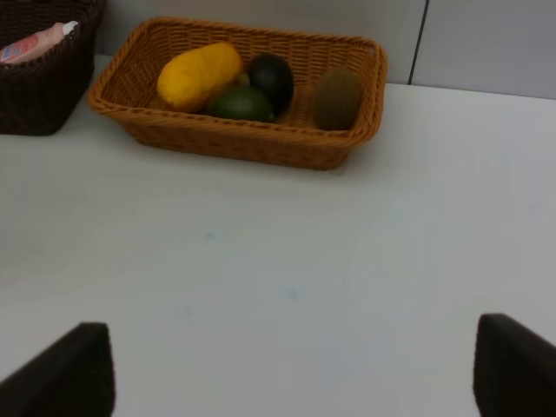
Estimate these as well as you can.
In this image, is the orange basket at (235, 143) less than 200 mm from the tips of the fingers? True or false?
false
